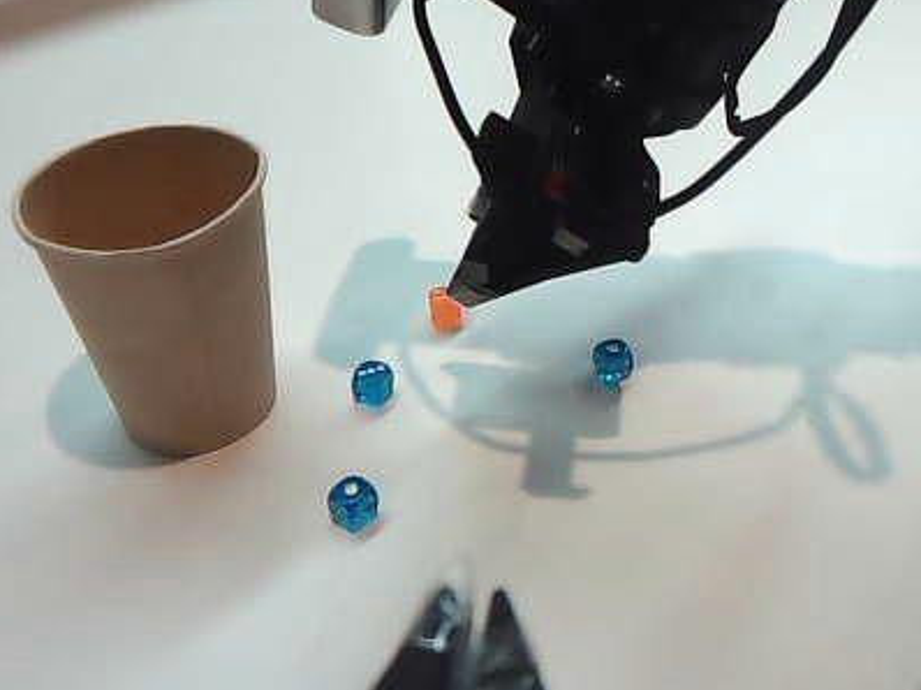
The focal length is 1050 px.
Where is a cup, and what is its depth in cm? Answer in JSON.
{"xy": [160, 285], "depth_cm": 30.6}
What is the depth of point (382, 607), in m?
0.308
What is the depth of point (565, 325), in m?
0.416
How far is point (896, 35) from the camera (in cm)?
64.7
